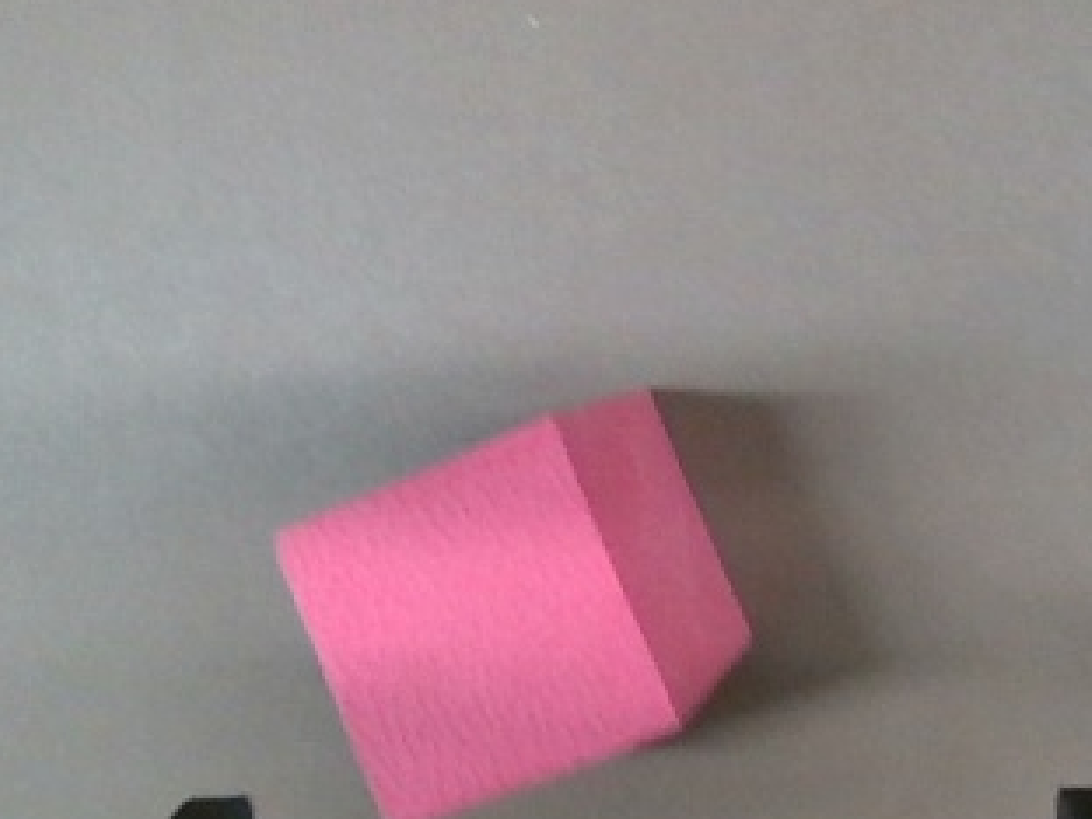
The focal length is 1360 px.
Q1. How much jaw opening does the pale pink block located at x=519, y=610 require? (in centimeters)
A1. Width-wise, the pale pink block located at x=519, y=610 comes in at 8.0 centimeters.

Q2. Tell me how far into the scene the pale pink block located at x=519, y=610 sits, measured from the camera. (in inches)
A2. Looking through the camera, the pale pink block located at x=519, y=610 is about 9.4 inches away.

